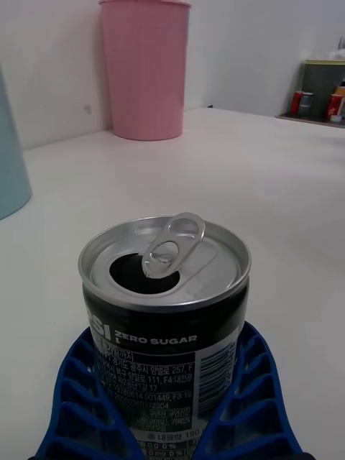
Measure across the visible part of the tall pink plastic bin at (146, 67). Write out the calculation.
True size ≈ 15.4 cm
Edges: (105, 70), (185, 70)
Size in pixels = 185 − 105 = 80 px
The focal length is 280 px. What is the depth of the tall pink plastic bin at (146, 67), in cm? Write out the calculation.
Distance from the camera = focal length × true size / size in pixels = 280 × 15.4 / 80 = 53.9 cm
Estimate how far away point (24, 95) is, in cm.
47.8
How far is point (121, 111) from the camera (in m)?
0.553
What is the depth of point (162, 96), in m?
0.527
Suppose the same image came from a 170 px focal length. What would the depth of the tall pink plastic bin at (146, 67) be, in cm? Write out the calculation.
Distance from the camera = focal length × true size / size in pixels = 170 × 15.4 / 80 = 32.7 cm
